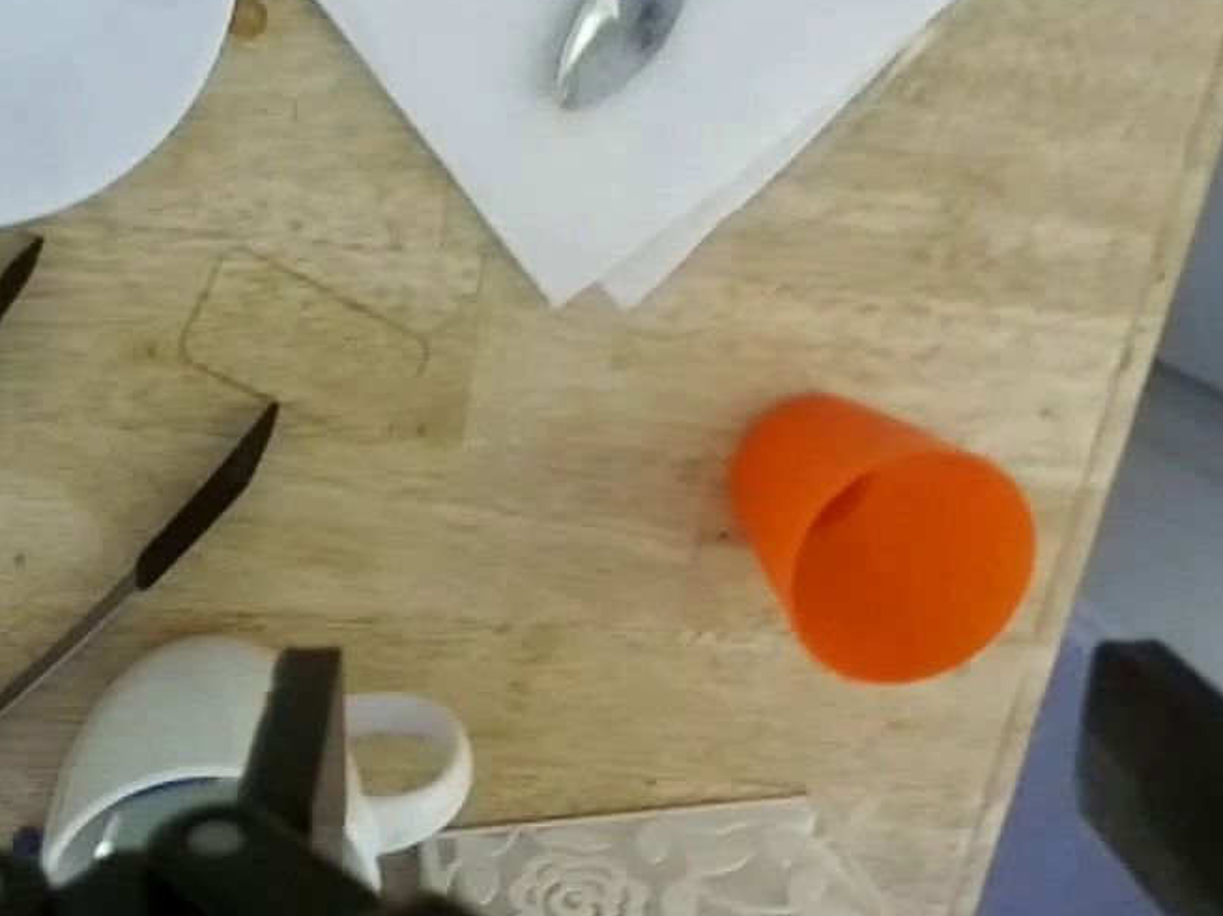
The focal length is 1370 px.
| measured depth of the mug at (167, 716) | 38.5 cm. |
| the orange cup at (887, 535) real width | 10.1 cm. |
| range the mug at (167, 716) to the orange cup at (887, 535) | 23.3 cm. |
| estimated depth of the spoon at (625, 25) | 39.3 cm. |
